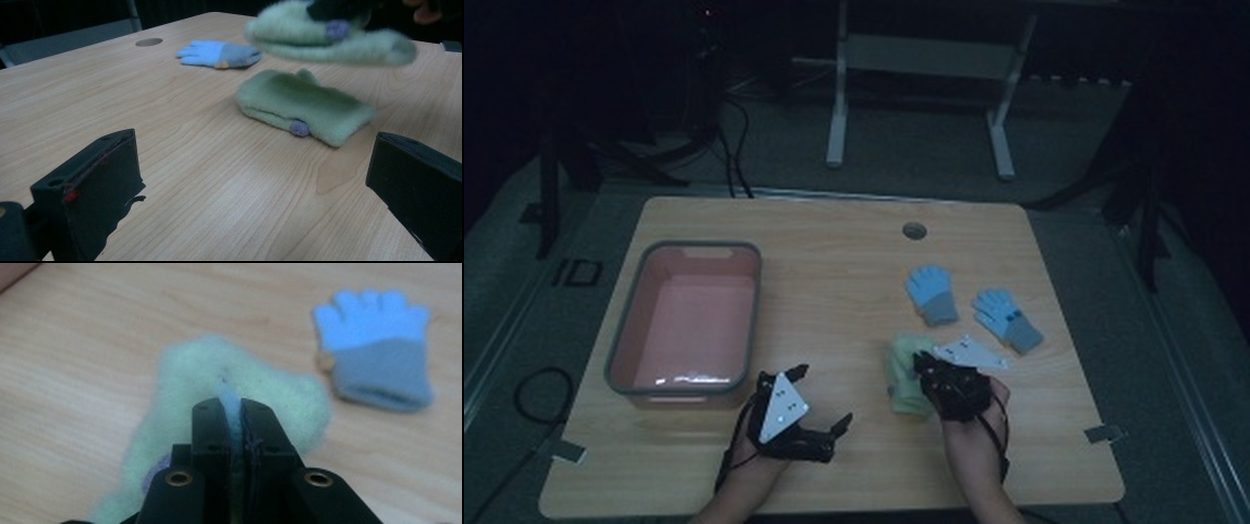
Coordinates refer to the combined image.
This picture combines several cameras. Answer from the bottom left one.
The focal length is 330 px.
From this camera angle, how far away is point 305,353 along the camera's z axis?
254 millimetres

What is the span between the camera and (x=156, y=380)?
0.741 feet

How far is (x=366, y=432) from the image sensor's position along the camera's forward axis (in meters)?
0.212

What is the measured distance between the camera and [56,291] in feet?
0.932

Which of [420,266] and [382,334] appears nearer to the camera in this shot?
[382,334]

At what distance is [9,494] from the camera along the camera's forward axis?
164mm

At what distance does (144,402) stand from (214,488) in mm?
148

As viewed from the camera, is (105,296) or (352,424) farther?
(105,296)

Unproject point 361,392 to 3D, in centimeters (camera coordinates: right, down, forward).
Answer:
(8.0, 0.0, 21.5)

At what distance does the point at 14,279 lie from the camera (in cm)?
28.6

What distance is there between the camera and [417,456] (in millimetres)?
204

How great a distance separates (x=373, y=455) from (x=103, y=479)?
15.8 centimetres

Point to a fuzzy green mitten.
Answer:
[232, 374]

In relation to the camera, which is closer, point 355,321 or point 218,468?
point 218,468

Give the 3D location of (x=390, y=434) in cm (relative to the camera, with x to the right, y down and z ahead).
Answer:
(9.7, 2.6, 21.2)

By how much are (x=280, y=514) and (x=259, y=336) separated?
0.652ft

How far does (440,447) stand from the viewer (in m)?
0.209

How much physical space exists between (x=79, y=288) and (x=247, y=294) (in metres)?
0.151
